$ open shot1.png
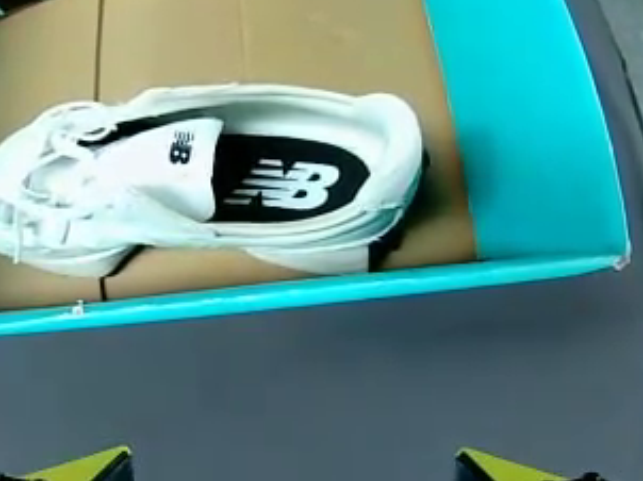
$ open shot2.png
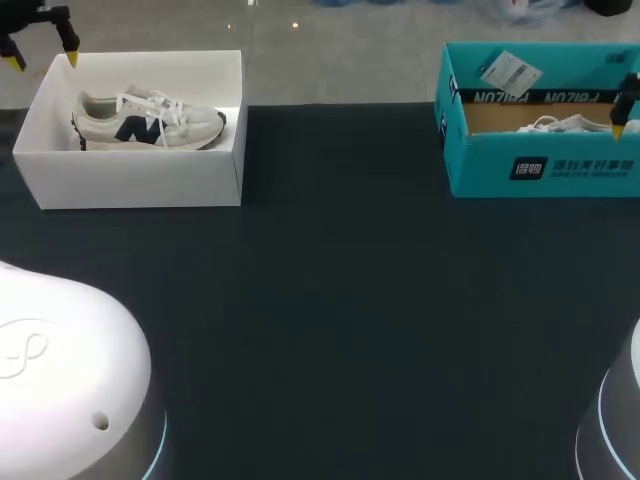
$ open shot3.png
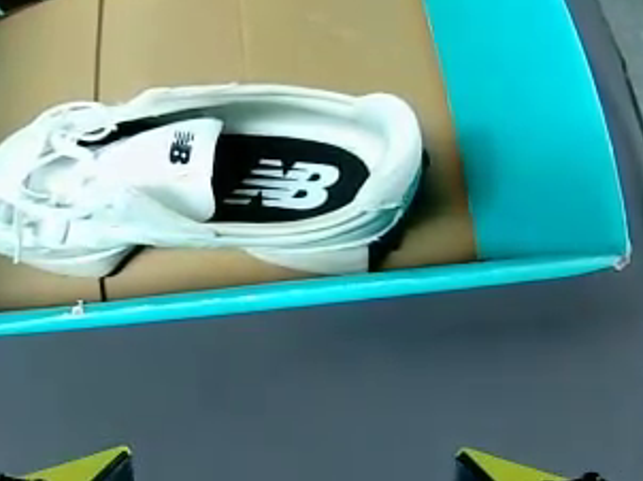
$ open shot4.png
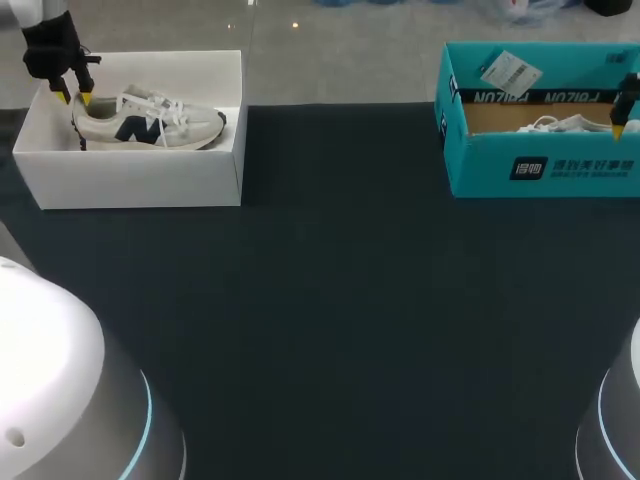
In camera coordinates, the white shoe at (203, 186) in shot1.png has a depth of 7.6 inches.
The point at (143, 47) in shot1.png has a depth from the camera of 11.8 inches.
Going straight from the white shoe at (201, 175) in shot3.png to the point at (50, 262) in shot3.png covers 5.1 inches.
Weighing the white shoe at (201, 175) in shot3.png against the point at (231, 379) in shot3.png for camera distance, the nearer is the white shoe at (201, 175) in shot3.png.
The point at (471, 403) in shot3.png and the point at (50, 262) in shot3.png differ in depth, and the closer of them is the point at (50, 262) in shot3.png.
